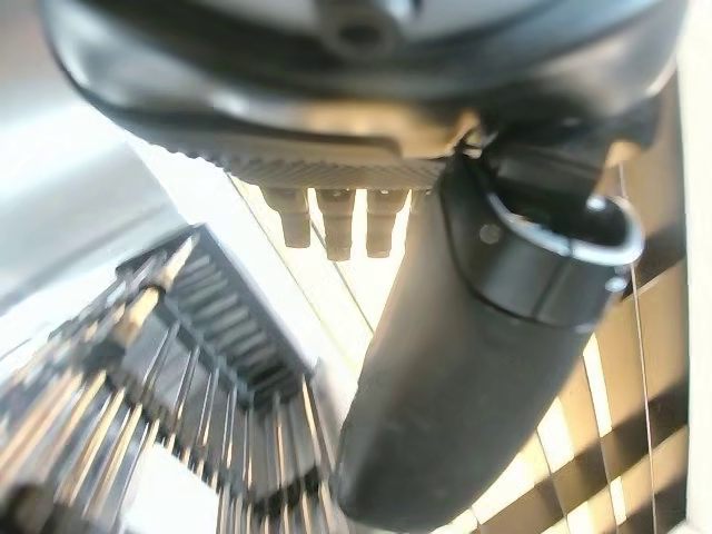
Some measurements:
the surface at x=458, y=423 camera depth (inches): 2.9
distance from camera to the surface at x=396, y=318 (inches): 2.8
distance camera to the surface at x=513, y=352 (inches): 2.4
distance the surface at x=382, y=388 to the surface at x=458, y=423 (inches): 0.7
depth at the surface at x=382, y=388 (inches): 3.1
the surface at x=401, y=265 depth estimate (inches): 2.8
